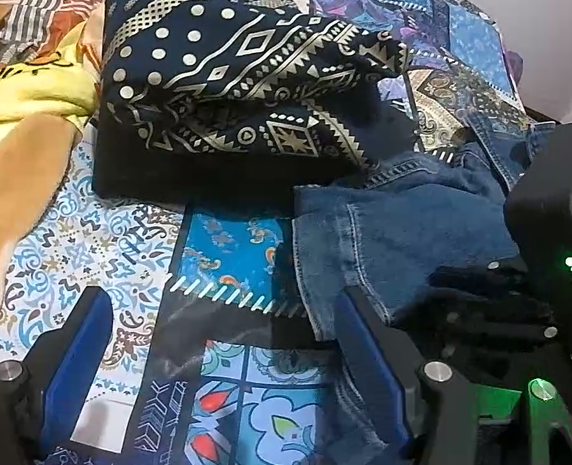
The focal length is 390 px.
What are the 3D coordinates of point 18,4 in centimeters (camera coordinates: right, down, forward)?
(-53.8, -46.5, 56.2)

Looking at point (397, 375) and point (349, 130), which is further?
point (349, 130)

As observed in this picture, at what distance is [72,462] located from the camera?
18.0cm

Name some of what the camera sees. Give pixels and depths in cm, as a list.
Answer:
- yellow blanket (18,83): 24.6 cm

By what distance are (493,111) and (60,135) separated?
0.450m

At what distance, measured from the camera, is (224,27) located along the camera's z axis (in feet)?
0.701

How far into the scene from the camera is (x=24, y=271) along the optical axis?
21.1 centimetres

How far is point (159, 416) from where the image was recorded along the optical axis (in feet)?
0.708

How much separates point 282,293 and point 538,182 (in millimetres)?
207

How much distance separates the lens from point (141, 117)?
220 millimetres

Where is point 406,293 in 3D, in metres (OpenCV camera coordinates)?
(0.080, 0.041, 0.249)

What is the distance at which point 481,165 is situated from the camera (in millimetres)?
341

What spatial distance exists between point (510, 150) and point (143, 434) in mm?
406

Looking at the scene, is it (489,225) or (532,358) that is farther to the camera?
(489,225)

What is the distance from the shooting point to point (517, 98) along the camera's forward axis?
2.332ft

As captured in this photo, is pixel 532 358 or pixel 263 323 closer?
pixel 532 358

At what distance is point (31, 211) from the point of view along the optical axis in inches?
8.85

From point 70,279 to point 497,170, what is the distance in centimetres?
37.3
